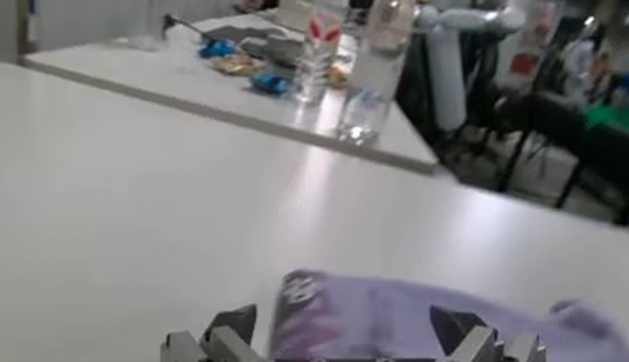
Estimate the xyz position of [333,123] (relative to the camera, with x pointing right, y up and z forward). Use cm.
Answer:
(3.0, 8.8, 71.4)

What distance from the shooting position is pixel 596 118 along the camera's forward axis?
2.375 meters

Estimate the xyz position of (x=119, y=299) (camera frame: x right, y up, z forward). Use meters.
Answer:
(-0.107, -0.065, 0.246)

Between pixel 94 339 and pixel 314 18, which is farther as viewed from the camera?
pixel 314 18

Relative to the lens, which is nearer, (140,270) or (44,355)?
(44,355)

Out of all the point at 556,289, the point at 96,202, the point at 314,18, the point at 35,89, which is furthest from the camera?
the point at 314,18

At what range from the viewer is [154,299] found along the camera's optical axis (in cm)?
25.4

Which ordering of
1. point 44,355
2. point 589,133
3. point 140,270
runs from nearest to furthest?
point 44,355, point 140,270, point 589,133

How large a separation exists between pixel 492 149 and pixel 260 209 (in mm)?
4021

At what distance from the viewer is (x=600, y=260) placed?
487 mm

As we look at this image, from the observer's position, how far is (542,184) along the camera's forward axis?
3.846 m

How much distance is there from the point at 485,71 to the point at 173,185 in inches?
150.89

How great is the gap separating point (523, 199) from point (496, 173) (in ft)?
1.517

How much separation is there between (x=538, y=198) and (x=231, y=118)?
334.9 centimetres

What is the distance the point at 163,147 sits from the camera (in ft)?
1.494

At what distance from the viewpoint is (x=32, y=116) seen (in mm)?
435

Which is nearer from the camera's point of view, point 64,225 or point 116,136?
point 64,225

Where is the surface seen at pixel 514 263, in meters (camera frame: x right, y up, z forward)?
(0.189, -0.078, 0.425)

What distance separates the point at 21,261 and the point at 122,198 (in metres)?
0.098

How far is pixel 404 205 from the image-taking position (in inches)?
18.94

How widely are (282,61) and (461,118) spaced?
150.4 cm

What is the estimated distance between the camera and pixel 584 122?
8.026 feet

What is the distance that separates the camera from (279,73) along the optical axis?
0.926 meters
